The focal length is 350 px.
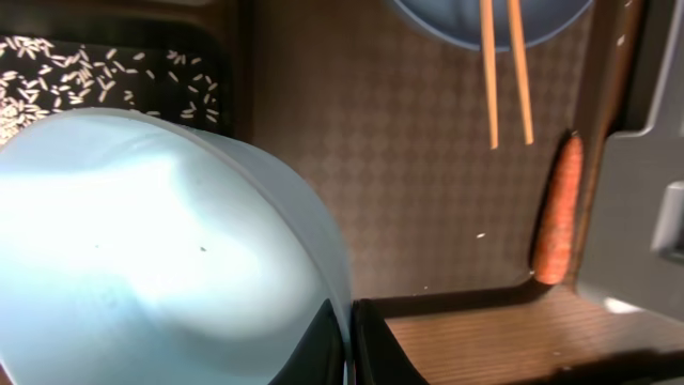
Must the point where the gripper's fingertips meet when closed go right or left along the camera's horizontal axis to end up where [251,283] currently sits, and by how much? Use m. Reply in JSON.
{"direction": "left", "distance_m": 0.035}

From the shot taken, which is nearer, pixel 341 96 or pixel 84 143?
pixel 84 143

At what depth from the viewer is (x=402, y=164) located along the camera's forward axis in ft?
0.882

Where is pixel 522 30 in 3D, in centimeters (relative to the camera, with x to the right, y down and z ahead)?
(11.7, -10.7, 22.6)

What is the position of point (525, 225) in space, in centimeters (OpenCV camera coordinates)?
(16.3, 2.9, 31.3)

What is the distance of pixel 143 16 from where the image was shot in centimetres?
20.1

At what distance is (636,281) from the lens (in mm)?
297

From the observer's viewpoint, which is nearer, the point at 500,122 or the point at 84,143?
the point at 84,143

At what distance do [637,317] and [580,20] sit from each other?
332 mm

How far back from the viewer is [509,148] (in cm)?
29.2

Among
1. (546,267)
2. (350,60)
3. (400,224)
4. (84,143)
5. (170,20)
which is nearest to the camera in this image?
(84,143)

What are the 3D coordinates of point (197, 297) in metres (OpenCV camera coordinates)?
(-0.059, 0.042, 0.139)

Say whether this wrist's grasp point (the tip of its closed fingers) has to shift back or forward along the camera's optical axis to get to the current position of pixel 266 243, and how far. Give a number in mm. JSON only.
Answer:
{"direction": "forward", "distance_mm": 35}

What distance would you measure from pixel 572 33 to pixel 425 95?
0.142m

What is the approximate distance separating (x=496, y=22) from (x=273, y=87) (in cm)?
14.8

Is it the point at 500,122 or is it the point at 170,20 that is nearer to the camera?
the point at 170,20

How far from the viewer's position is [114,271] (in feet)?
0.434

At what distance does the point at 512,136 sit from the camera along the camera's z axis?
0.952 feet

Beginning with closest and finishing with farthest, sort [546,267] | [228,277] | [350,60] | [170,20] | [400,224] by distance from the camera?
[228,277]
[170,20]
[350,60]
[400,224]
[546,267]

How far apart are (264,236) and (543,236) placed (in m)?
0.271

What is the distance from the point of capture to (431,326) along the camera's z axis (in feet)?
1.029

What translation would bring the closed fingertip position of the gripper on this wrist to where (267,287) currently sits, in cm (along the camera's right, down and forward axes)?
(-2.9, 0.3, 3.9)

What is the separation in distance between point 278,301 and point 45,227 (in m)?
0.083

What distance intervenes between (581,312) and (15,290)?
0.448 metres

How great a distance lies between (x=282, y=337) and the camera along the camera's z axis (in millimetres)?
136

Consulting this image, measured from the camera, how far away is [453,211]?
0.952 feet

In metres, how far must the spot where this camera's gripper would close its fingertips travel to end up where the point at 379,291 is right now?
0.201
